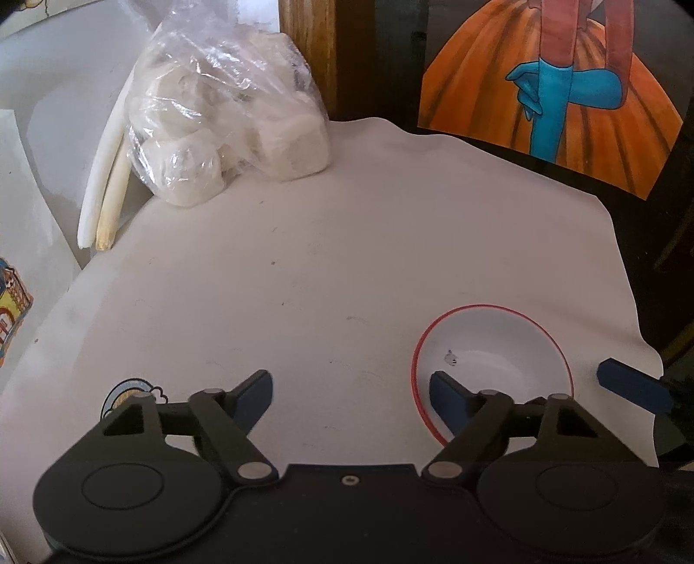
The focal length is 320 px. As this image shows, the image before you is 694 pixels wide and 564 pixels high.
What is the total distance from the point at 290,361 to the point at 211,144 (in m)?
0.204

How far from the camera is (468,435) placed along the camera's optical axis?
2.82 inches

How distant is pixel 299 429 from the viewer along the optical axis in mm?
161

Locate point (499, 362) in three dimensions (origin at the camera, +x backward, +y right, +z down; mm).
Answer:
(-176, 89, 38)

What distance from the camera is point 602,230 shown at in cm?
27.7

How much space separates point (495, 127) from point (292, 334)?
607mm

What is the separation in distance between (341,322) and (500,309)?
9.7cm

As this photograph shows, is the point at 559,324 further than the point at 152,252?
No

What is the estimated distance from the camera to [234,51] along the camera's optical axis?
19.5 cm

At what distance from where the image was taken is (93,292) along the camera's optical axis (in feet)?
0.692

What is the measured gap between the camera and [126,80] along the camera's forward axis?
19.8cm

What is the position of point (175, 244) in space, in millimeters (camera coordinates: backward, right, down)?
(-247, -150, -47)

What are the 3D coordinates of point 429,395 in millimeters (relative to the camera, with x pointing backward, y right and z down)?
(-142, 37, 45)

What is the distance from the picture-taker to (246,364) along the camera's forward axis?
0.184m

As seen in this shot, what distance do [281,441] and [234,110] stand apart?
25.4 centimetres

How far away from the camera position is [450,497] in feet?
0.166

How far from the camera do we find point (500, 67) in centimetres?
44.2

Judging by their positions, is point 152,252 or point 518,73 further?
point 518,73

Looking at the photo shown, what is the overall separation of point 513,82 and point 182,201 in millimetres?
598

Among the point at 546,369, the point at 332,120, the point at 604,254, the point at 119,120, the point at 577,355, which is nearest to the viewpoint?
the point at 546,369

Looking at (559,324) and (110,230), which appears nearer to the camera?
(559,324)

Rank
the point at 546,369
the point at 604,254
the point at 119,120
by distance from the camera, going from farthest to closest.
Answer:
the point at 604,254
the point at 119,120
the point at 546,369

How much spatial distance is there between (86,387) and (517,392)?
0.280m
